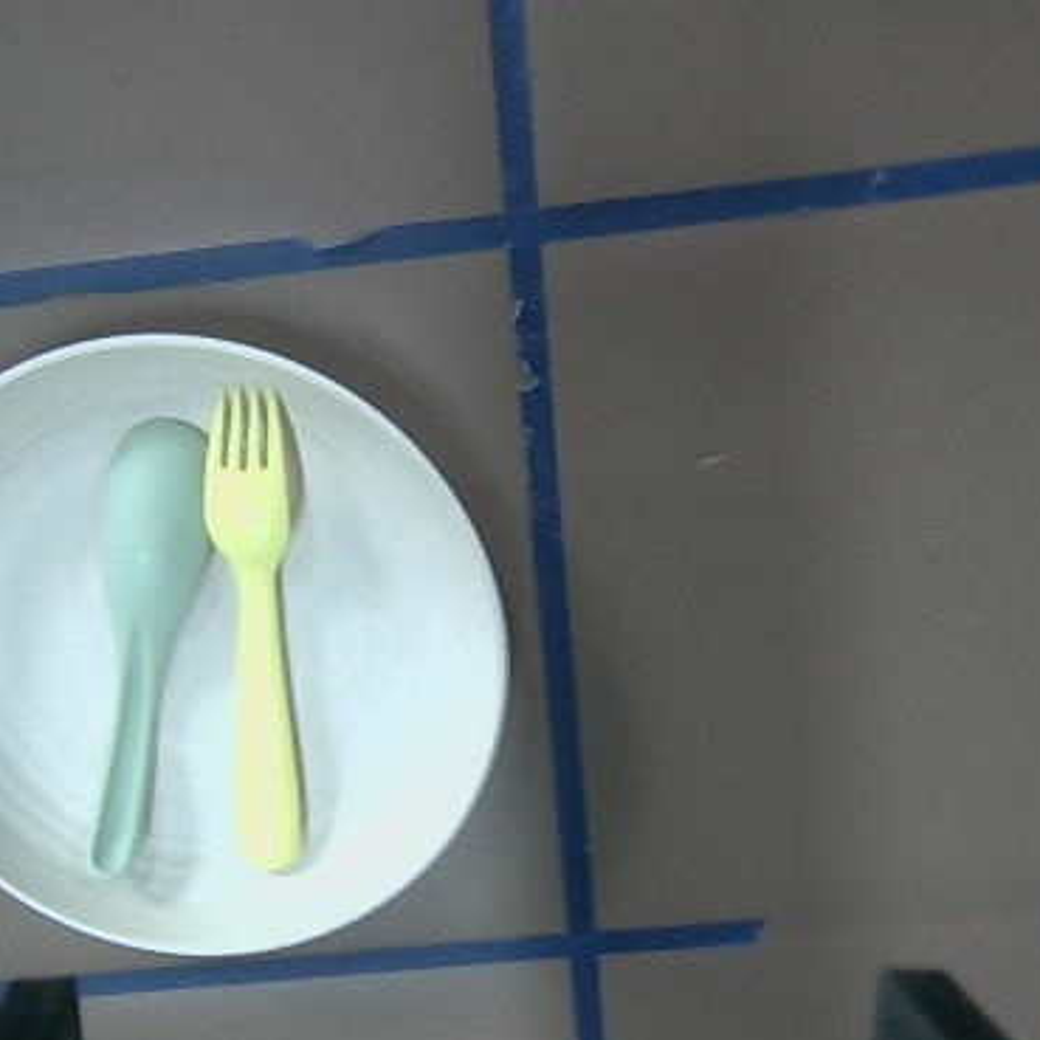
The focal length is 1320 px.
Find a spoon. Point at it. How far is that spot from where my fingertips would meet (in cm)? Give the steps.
Where the fingertips would meet: pixel (475, 993), depth ≈ 15.9 cm
Spoon: pixel (153, 536), depth ≈ 39.6 cm
Ahead = object depth − fingertip depth = 39.6 − 15.9 = 23.7 cm
Right of the fingertips ≈ -8.0 cm
Down from the fingertips ≈ -8.0 cm
Straight-line distance = √(ahead² + right² + down²) = √(23.7² + (-8.0)² + (-8.0)²) = 26.3 cm
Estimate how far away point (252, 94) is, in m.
0.369
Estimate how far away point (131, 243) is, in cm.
38.5
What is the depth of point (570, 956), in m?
0.461
